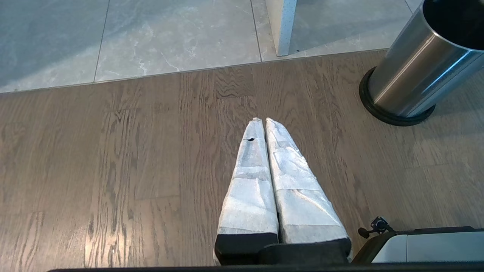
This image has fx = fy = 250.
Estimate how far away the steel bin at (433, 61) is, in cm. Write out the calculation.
Real size ≈ 18.2 cm
Edges: (398, 34), (460, 82)
Apparent size = √((460 - 398)² + (82 - 34)²) = 78 px
Distance from the camera = focal length × real size / apparent size = 250 × 18.2 / 78 = 58.3 cm
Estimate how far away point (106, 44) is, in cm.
95.9
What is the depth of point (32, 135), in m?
0.805
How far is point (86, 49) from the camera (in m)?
0.952
